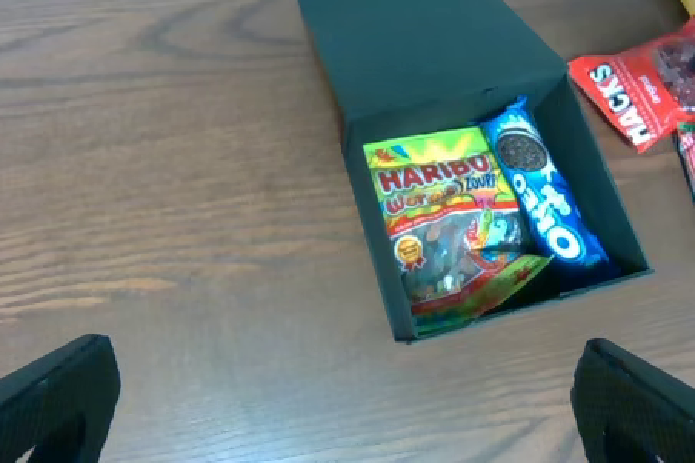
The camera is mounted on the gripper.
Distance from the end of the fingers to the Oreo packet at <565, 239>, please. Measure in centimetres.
38.3 centimetres.
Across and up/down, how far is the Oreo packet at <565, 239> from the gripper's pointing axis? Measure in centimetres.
19.1 centimetres right and 15.7 centimetres down.
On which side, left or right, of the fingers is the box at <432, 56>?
Right.
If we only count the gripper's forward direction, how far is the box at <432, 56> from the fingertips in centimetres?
38.8 centimetres.
